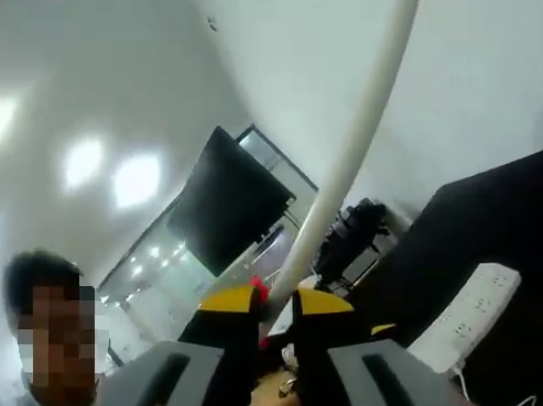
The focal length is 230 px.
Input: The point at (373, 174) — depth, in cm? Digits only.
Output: 122.7
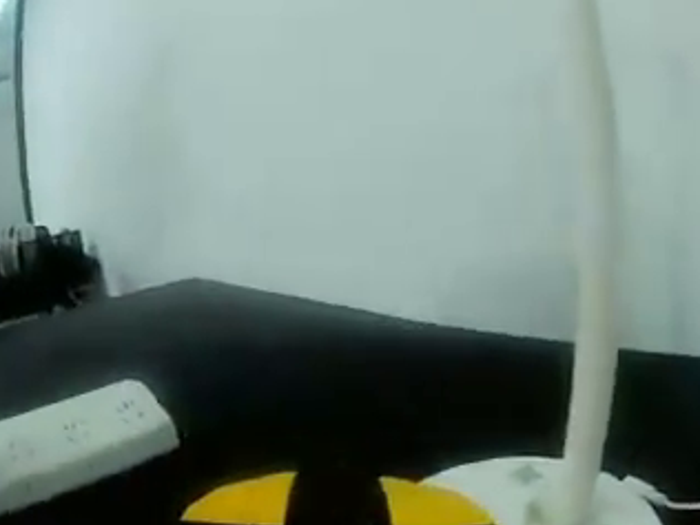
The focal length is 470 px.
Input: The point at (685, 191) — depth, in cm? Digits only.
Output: 34.2
